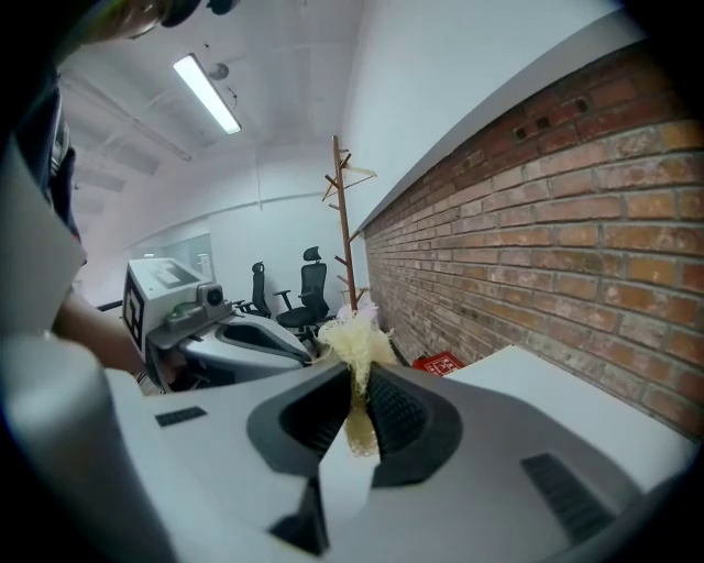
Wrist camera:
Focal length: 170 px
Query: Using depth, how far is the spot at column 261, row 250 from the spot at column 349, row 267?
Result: Approximately 2225 mm.
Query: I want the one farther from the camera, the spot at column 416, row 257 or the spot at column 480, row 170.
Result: Looks like the spot at column 416, row 257.
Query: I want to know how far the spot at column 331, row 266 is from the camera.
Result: Roughly 2590 mm from the viewpoint.
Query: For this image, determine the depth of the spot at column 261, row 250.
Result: It's 2404 mm away.
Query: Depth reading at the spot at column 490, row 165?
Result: Roughly 385 mm from the viewpoint.
